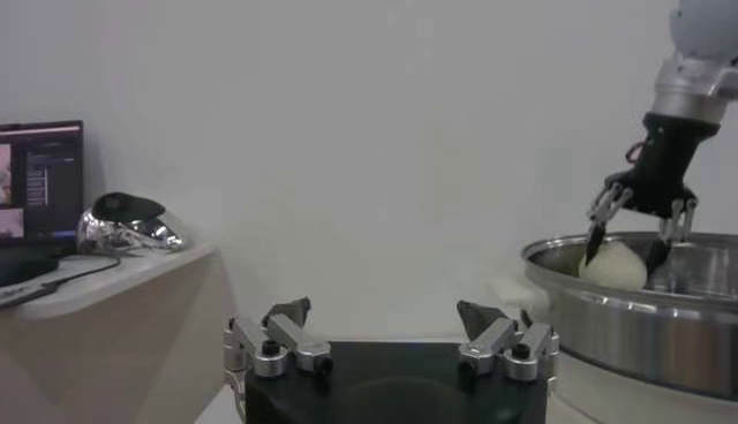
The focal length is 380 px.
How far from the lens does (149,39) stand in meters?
0.713

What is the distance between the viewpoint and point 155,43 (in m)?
0.712

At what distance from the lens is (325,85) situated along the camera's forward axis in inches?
27.15

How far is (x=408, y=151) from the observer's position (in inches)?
27.14

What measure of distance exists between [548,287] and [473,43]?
46.7 cm

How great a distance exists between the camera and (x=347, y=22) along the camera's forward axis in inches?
26.45

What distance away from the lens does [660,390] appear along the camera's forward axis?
290mm

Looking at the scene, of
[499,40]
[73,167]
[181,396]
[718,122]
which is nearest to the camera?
[718,122]

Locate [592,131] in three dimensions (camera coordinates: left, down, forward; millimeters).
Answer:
(-384, -142, 654)

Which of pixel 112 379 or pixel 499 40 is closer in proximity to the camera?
pixel 499 40

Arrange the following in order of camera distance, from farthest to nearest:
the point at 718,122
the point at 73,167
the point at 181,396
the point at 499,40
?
the point at 181,396 > the point at 73,167 > the point at 499,40 > the point at 718,122

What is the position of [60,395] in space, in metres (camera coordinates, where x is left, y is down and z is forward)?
(0.680, 0.399, 0.823)

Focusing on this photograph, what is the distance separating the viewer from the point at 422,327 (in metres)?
0.729

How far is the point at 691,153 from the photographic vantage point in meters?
0.397

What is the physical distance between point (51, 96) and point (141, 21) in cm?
24.3

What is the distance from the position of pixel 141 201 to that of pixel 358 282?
425 mm

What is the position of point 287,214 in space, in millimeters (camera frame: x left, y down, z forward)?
(159, 2, 726)

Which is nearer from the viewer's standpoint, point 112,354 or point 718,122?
point 718,122

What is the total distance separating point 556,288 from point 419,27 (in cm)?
50.8

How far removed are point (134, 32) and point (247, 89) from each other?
24.7 cm

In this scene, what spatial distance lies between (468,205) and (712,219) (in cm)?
41.6

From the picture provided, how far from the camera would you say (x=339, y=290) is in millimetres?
735

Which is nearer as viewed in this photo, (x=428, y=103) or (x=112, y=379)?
(x=428, y=103)
